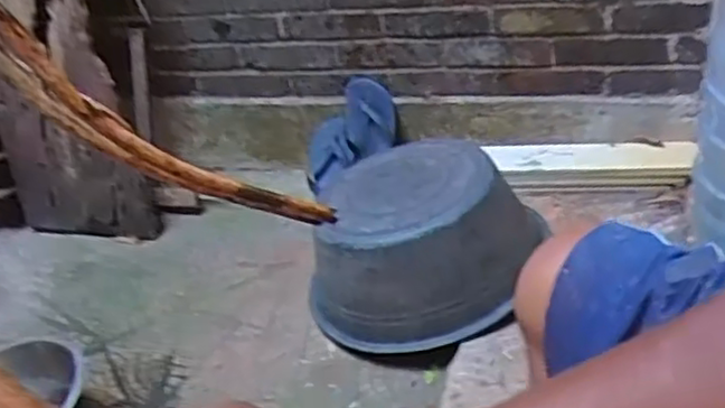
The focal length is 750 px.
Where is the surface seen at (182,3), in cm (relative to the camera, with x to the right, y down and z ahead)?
(-38.0, -42.4, 165.9)

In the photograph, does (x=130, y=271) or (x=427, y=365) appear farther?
(x=130, y=271)

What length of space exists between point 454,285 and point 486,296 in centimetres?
5.5

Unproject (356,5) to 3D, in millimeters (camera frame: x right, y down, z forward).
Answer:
(-10, -396, 1530)

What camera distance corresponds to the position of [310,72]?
1.635 meters

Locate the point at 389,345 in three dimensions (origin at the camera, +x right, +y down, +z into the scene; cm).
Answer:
(4.5, 23.2, 121.5)

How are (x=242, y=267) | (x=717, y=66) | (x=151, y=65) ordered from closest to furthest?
(x=717, y=66) < (x=242, y=267) < (x=151, y=65)

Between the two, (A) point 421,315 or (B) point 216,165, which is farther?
(B) point 216,165

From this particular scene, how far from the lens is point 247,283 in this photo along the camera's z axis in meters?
1.495

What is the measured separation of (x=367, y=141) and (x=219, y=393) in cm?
61.9

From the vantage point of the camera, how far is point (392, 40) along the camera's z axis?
154.2 cm

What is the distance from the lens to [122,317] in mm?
1469

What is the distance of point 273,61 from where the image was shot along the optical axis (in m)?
1.636

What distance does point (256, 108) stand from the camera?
1707 millimetres

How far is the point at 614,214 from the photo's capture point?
142.4 centimetres

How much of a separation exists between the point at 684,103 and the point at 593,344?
1059mm

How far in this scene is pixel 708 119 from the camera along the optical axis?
105.9 centimetres

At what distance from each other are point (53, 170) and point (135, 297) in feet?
1.131

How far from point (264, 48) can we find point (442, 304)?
0.744 meters

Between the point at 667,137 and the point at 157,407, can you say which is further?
the point at 667,137

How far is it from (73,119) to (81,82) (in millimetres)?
1014

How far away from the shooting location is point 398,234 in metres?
1.177

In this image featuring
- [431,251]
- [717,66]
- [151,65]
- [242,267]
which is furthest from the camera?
[151,65]
